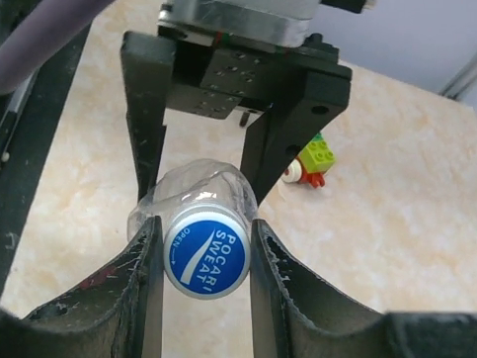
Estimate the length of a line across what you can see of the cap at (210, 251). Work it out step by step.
Physical span ≈ 2.5 cm
Edges: (164, 251), (249, 251)
Span in pixels = 249 - 164 = 85 px
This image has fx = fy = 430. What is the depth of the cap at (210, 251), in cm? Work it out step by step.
Distance = focal length * physical span / span in pixels = 430 * 2.5 / 85 = 12.6 cm
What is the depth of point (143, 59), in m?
0.168
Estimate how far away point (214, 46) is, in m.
0.176
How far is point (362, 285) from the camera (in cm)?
46.4
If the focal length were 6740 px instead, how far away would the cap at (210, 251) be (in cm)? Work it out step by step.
Distance = focal length * physical span / span in pixels = 6740 * 2.5 / 85 = 198.2 cm
